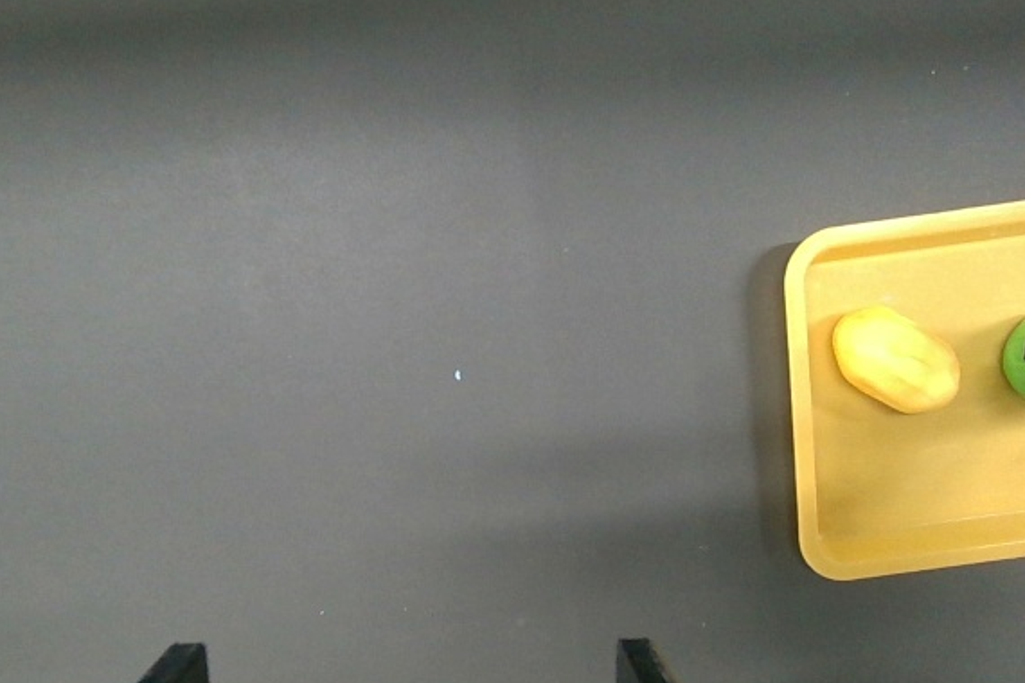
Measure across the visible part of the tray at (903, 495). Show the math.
Actual span ≈ 26.1 cm
Edges: (905, 218), (922, 568)
Apparent span = √((922 − 905)² + (568 − 218)²) = 350 px
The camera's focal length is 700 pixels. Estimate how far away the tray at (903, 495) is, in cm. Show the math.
Depth = focal length × actual span ÷ apparent span = 700 × 26.1 ÷ 350 = 52.2 cm
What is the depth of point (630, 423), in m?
0.53
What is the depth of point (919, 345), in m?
0.47
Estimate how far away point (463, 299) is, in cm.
51.8
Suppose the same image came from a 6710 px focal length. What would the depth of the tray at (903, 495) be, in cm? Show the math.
Depth = focal length × actual span ÷ apparent span = 6710 × 26.1 ÷ 350 = 500.4 cm
